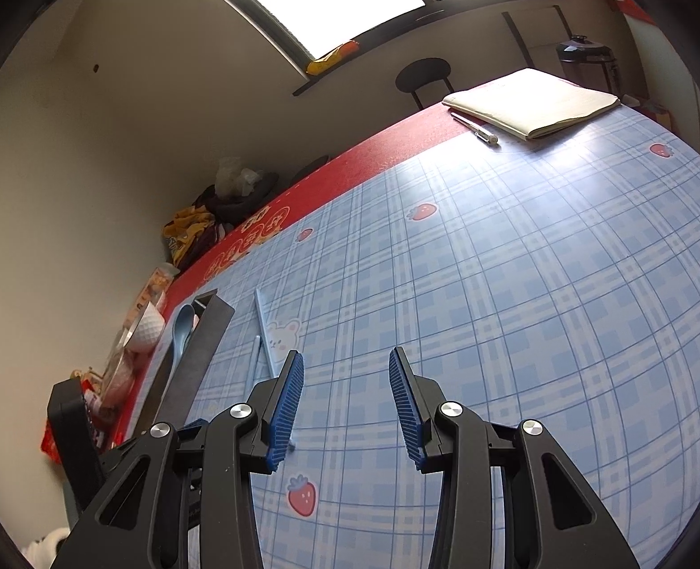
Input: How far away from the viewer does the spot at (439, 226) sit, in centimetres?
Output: 22.1 centimeters
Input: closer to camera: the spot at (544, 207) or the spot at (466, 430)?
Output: the spot at (466, 430)
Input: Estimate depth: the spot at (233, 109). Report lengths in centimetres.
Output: 103.2 centimeters
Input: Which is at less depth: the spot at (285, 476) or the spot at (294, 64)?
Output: the spot at (285, 476)
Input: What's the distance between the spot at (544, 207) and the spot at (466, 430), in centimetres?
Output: 17.7 centimeters
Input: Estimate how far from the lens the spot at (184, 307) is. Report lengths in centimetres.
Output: 34.1 centimeters
